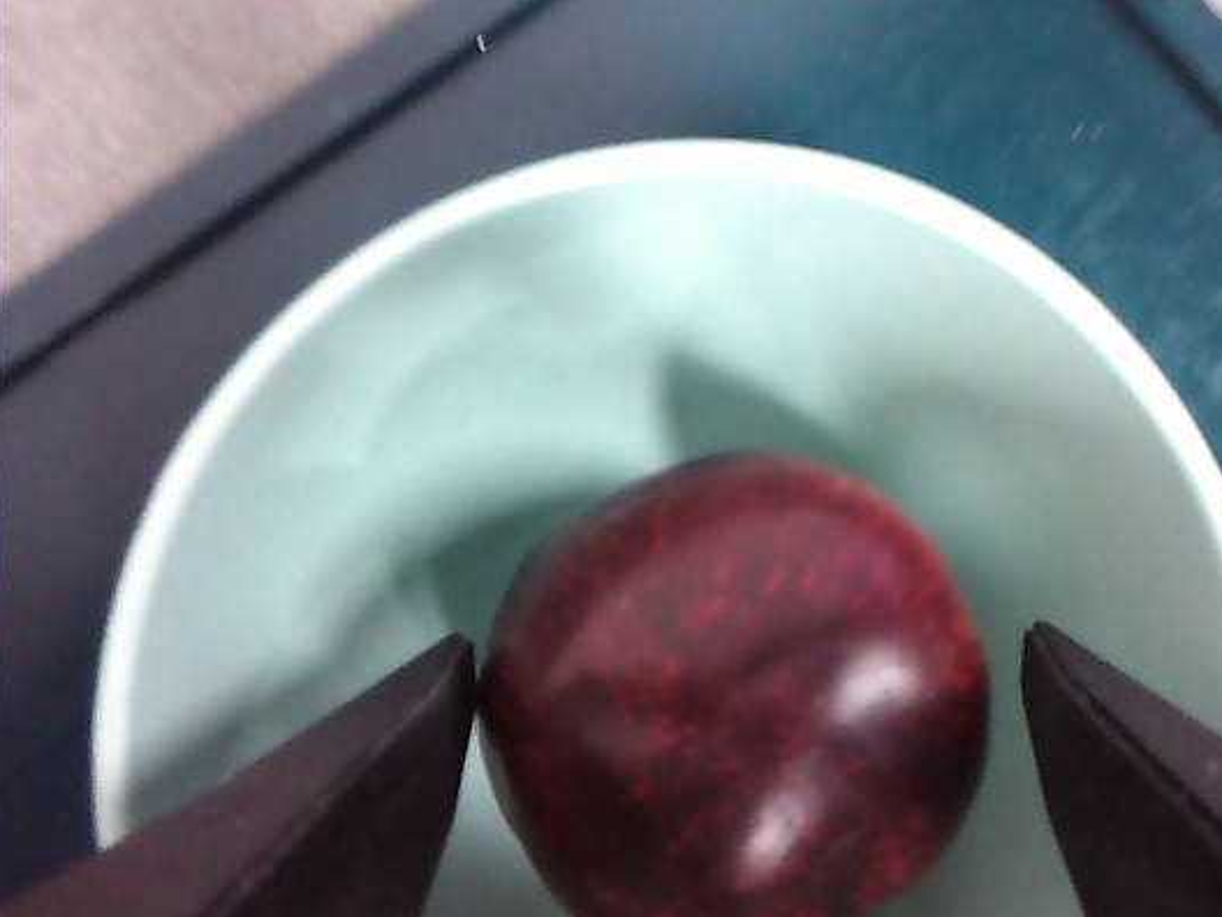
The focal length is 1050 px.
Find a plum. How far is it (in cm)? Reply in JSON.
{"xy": [737, 695], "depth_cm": 9.5}
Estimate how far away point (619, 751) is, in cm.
9.6
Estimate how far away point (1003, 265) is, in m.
0.125
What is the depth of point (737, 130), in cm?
18.1
